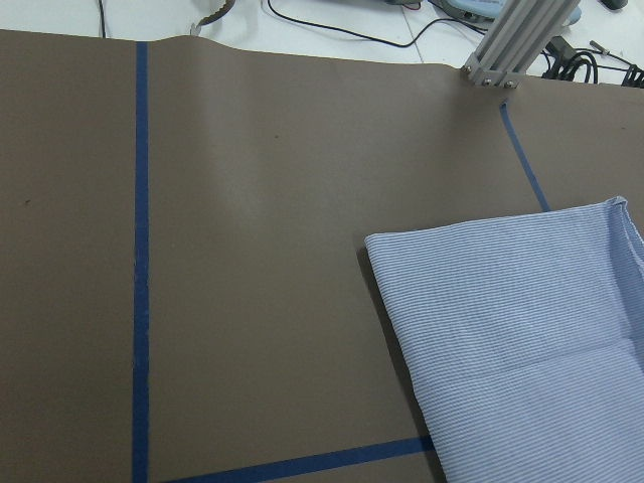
Question: Looking at this photo, what's the depth of the surface at <267, 180>? [millimetres] Leave out the unit.
Answer: 417

Question: Of the surface at <297, 355> and the surface at <380, 269>, which lies nearer to the camera?
Answer: surface at <297, 355>

Question: Okay, how far behind the surface at <130, 325> does the surface at <373, 275> sit? [millimetres] Leave out the unit.
Answer: 72

Question: How far away from the viewer does the surface at <529, 240> sit? [millimetres] Leave out the unit.
Answer: 457

